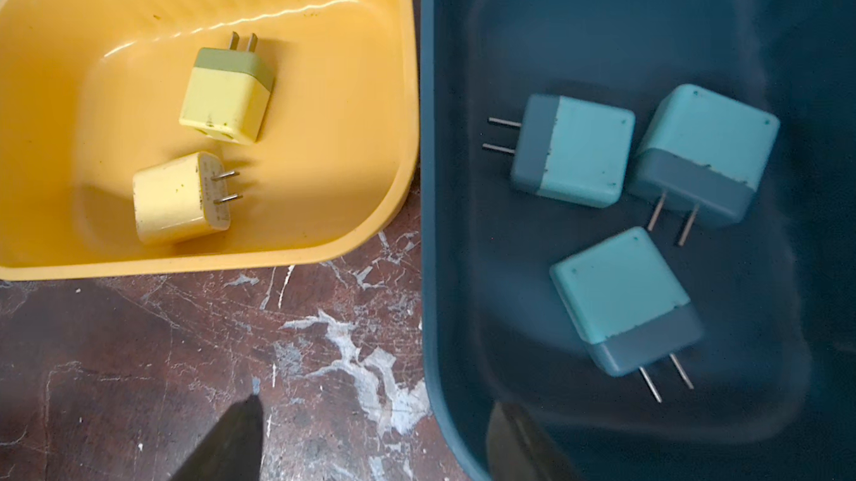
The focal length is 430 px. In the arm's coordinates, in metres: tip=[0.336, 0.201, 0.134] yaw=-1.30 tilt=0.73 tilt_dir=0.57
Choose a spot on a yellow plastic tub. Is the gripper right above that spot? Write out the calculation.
Yellow plastic tub: pixel (305, 11)
Where the gripper would land: (417, 369)
Error right in the picture ~ -0.077 m
Error up in the picture ~ 0.180 m
Picture right, in the arm's axes = (cos(yaw), sin(yaw)) = (cos(-1.30), sin(-1.30)) = (0.267, -0.964)
Picture up, in the arm's axes = (-sin(yaw), cos(yaw)) = (0.964, 0.267)
Move = error right * picture right + error up * picture up = -0.077 * (0.267, -0.964) + 0.180 * (0.964, 0.267) = (0.153, 0.122) m
New position = tip + move = (0.336, 0.201) + (0.153, 0.122) = (0.489, 0.323) m
Distance to move = sqrt(0.153**2 + 0.122**2) = 0.196 m
Lined up (within 0.02 m)? 0.196 >= 0.02, so no
